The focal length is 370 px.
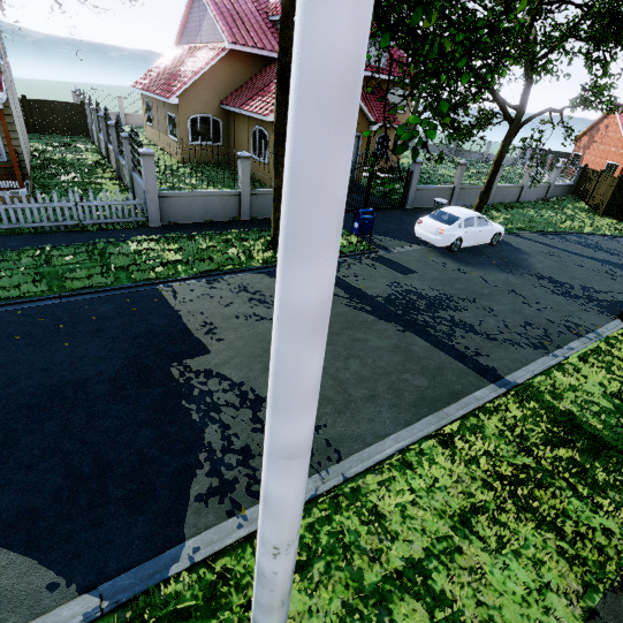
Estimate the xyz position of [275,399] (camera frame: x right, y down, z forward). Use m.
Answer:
(-0.16, 0.41, 1.74)

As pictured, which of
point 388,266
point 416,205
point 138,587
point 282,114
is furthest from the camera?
point 416,205

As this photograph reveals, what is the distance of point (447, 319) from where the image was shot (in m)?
9.82

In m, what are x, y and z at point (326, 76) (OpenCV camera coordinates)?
(0.05, -0.69, 1.06)

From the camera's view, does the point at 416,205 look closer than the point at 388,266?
No

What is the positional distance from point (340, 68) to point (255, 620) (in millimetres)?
3659

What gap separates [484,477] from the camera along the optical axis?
5609mm

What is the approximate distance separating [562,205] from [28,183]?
30.9 metres

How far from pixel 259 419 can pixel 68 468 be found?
105 inches

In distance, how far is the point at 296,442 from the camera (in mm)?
1847

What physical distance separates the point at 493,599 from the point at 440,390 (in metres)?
3.63

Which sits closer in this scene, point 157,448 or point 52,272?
point 157,448

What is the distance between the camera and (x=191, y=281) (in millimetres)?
10225

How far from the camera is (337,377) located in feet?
24.2

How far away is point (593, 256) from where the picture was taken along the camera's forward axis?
53.3 ft

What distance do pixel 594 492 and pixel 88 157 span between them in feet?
81.9

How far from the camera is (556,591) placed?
4.25 meters

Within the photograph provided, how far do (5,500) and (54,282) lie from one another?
19.8ft

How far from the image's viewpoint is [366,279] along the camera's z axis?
11494 mm

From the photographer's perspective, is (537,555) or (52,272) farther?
(52,272)

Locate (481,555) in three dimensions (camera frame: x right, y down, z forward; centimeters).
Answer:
(215, 307, 459)

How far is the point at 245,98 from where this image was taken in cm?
1994

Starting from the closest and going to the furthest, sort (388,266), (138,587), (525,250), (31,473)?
(138,587) < (31,473) < (388,266) < (525,250)
